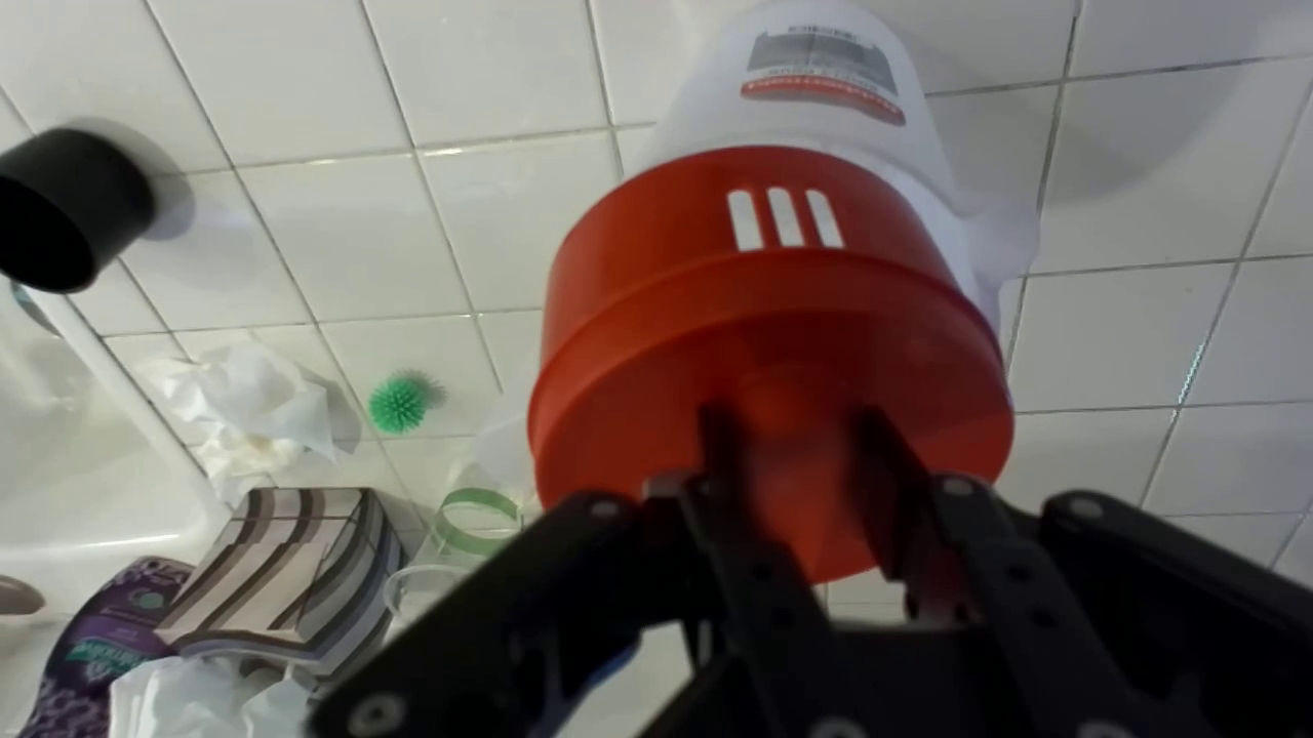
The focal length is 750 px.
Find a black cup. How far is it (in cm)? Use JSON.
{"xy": [71, 210], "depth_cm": 39.5}
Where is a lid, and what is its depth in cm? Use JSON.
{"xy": [635, 296], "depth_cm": 15.2}
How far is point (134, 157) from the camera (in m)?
0.438
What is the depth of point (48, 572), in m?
0.744
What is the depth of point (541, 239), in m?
0.448
